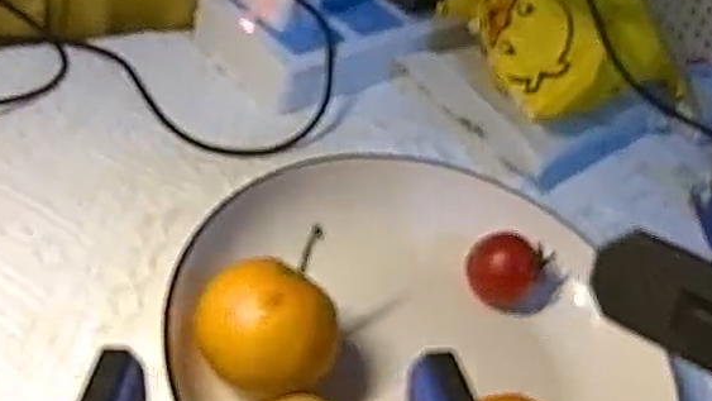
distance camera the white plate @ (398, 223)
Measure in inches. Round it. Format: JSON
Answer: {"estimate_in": 12}
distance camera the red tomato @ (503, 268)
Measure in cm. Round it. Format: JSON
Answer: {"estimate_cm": 27}
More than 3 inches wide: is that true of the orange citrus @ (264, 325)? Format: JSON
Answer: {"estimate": false}
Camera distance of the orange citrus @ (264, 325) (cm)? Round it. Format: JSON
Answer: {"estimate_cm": 21}
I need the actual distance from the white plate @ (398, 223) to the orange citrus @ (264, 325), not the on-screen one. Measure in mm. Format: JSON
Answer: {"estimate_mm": 103}
